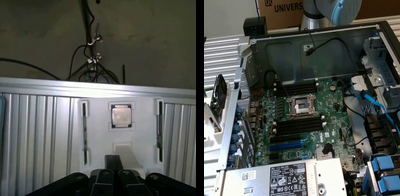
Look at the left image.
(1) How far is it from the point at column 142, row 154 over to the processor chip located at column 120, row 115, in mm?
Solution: Best guess: 109 millimetres.
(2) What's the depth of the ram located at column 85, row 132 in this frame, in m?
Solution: Close to 0.358 metres.
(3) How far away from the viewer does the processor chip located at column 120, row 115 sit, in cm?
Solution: Maybe 35.6 centimetres.
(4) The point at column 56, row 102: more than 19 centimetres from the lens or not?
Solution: yes
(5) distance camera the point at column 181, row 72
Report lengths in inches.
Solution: It's 48.4 inches away.
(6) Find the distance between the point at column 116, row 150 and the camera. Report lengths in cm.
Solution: I'd estimate 34.8 centimetres.
